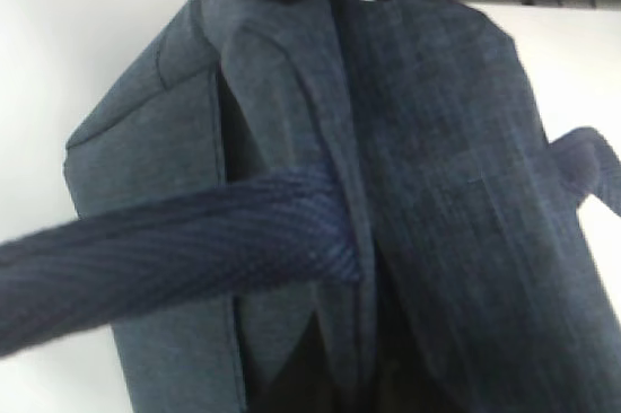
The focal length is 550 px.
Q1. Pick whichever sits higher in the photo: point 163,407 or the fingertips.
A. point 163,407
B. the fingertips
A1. B

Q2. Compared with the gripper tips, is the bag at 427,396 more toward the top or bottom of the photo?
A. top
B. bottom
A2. B

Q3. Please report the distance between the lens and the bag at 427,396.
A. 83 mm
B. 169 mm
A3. A

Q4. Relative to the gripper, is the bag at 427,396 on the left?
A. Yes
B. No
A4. B

